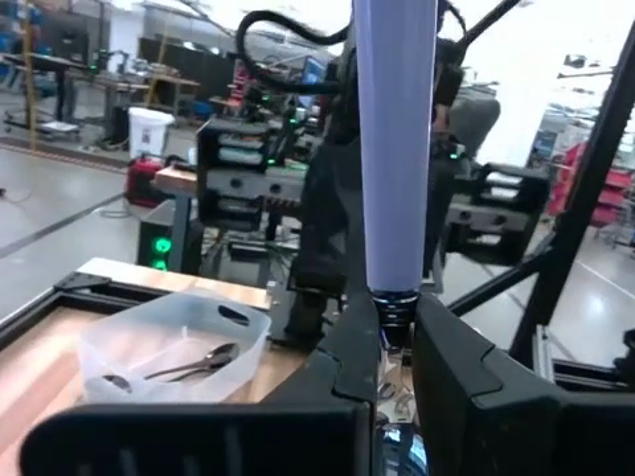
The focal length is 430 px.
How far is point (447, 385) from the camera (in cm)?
6.6
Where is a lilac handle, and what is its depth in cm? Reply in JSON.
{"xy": [394, 21], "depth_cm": 8.4}
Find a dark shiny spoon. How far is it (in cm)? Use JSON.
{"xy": [212, 357], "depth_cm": 57.3}
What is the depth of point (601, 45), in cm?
475.2
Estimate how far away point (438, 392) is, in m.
0.070
